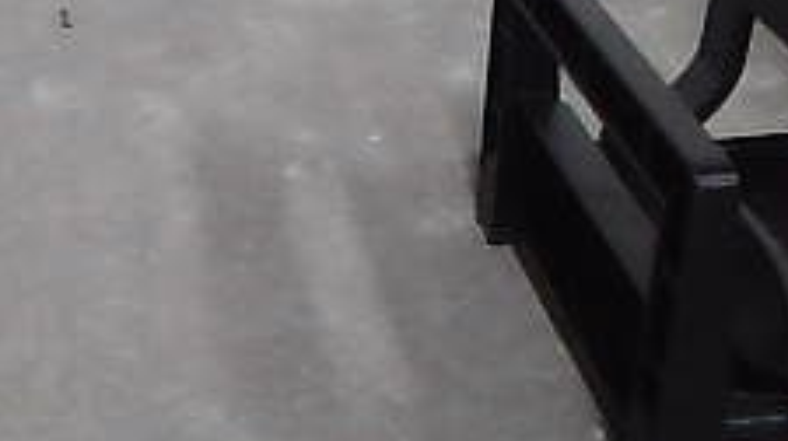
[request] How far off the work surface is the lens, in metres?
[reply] 0.210 m
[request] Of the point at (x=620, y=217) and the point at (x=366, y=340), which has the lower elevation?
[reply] the point at (x=366, y=340)
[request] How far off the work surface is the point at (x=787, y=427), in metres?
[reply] 0.018 m
